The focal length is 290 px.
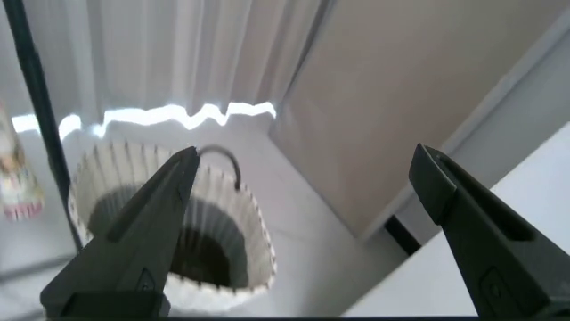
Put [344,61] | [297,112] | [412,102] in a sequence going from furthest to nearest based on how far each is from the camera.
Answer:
[297,112], [344,61], [412,102]

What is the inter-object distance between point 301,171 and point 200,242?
785 millimetres

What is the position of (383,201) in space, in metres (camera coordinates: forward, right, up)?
(1.220, 0.423, -0.181)

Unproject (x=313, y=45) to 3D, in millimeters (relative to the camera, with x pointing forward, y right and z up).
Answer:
(1445, 145, 567)

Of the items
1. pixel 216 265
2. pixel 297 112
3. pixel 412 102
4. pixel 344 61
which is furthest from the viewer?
pixel 297 112

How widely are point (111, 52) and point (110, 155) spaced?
684mm

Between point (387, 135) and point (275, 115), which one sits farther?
point (275, 115)

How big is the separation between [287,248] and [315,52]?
94.1 centimetres

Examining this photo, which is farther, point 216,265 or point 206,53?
point 206,53

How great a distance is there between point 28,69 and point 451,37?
111.3 cm

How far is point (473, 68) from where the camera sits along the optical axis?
35.86 inches

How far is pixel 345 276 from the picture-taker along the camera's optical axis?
47.69 inches

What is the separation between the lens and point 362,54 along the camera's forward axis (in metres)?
1.215

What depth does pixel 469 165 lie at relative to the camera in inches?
40.67

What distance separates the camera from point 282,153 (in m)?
1.648

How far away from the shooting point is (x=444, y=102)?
99.0 centimetres

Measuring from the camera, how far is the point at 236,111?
71.15 inches

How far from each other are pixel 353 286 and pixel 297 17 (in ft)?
4.525

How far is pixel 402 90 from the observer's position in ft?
3.616

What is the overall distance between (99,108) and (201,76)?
0.512 metres

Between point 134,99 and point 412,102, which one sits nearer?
point 412,102

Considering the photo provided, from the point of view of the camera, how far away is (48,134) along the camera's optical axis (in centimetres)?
51.2

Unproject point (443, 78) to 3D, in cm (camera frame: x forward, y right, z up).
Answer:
(98.3, 54.9, 27.7)
